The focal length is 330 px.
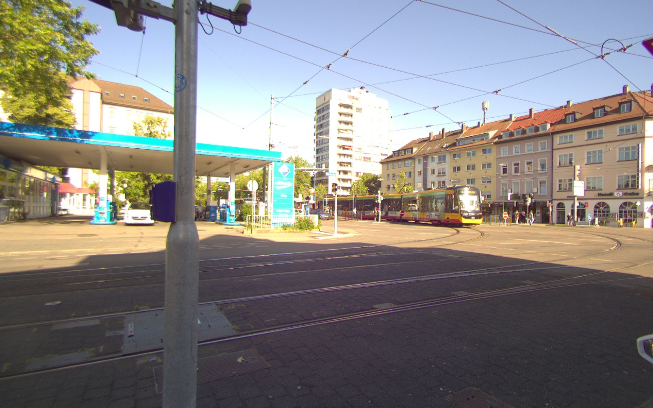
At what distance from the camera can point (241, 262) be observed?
8.13 metres

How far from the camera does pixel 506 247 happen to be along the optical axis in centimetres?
1202

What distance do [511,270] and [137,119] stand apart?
6212 centimetres

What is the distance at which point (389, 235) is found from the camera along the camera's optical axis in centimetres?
1681

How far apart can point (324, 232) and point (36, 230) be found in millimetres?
13354

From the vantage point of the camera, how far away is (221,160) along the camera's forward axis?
86.4ft

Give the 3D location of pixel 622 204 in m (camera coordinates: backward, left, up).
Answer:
(-46.85, -41.13, 0.33)

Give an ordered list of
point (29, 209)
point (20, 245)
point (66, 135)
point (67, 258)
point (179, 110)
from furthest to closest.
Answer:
point (29, 209)
point (66, 135)
point (20, 245)
point (67, 258)
point (179, 110)

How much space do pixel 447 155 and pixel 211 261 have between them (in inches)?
2822

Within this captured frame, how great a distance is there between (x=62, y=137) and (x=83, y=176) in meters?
36.8

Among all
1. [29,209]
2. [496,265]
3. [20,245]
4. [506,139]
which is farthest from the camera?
[506,139]

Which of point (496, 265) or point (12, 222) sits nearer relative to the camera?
point (496, 265)

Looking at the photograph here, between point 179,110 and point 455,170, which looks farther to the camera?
point 455,170

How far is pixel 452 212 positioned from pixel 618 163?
36.2 m

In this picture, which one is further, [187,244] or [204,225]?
[204,225]

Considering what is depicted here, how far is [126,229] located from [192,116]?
59.3ft

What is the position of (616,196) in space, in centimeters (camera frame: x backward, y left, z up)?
(-4735, -4062, 131)

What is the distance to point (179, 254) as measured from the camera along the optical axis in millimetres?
9529

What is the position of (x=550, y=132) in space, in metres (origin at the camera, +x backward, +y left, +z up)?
(-54.95, -36.39, 11.69)

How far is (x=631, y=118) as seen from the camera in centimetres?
4602

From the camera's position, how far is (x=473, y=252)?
10.5 meters

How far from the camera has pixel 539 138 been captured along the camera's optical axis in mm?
56477

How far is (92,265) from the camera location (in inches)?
291
